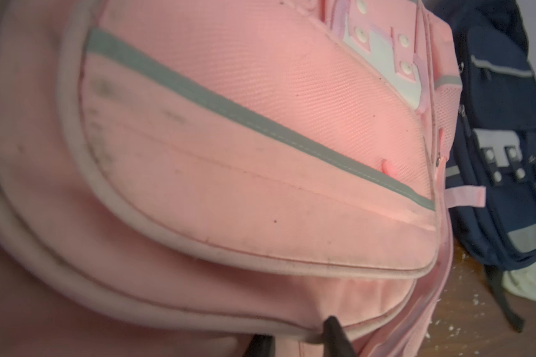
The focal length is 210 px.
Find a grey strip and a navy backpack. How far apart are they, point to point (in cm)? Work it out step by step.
Grey strip: pixel (104, 45), depth ≈ 6.8 cm
Navy backpack: pixel (507, 233), depth ≈ 28.4 cm
Gap in the image plane ≈ 35.8 cm
Depth gap = 28.4 - 6.8 = 21.6 cm
Total distance = √(gap in the image plane² + depth gap²) = √(35.8² + 21.6²) = 41.8 cm
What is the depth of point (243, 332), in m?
0.084
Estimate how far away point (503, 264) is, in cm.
29.4
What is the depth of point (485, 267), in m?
0.336
